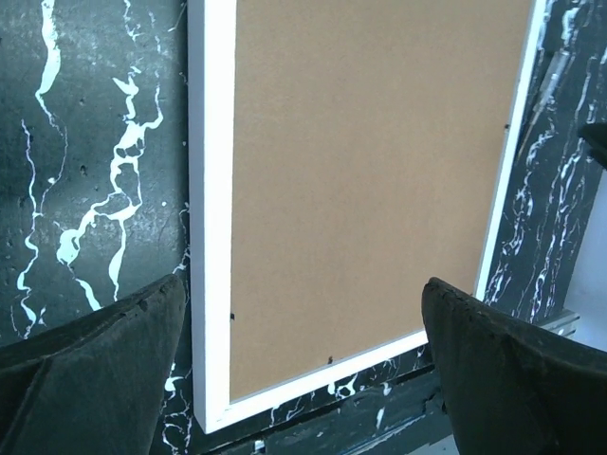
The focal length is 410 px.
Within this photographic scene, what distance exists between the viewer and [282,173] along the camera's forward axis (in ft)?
0.907

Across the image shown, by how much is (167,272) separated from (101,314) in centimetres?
17.2

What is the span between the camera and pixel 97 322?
0.311ft

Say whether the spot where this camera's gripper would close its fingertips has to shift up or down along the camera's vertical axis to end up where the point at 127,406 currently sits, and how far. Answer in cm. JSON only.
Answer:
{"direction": "down", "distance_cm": 2.5}

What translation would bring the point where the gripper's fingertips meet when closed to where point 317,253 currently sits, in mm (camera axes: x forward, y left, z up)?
(164, -11, -1)

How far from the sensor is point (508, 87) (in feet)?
1.313

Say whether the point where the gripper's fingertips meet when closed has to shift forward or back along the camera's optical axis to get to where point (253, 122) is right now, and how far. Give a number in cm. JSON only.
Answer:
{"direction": "forward", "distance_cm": 10.4}

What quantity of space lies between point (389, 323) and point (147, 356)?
31.1 cm

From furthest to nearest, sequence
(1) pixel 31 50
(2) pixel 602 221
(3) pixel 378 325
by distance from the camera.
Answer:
(2) pixel 602 221 → (3) pixel 378 325 → (1) pixel 31 50

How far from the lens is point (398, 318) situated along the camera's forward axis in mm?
398

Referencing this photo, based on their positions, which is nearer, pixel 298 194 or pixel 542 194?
pixel 298 194

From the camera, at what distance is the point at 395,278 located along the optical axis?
379mm

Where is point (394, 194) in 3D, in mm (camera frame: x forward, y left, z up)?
(347, -77, 28)

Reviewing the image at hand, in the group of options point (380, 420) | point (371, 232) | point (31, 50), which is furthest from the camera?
point (380, 420)

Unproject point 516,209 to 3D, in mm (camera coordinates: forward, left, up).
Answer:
(517, -272, 22)

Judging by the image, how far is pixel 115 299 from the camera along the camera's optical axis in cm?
25.4

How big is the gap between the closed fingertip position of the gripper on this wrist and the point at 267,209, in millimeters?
134

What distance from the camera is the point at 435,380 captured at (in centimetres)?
52.4

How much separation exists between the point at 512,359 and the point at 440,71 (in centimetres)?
31.1

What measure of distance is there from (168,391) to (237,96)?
211mm

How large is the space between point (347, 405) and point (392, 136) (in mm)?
280

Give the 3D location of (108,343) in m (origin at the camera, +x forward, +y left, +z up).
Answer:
(0.090, 0.043, -0.026)

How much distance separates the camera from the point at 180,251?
271 millimetres

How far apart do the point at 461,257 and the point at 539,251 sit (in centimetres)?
23.9

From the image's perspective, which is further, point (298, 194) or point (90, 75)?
point (298, 194)

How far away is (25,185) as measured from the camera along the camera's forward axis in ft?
0.693
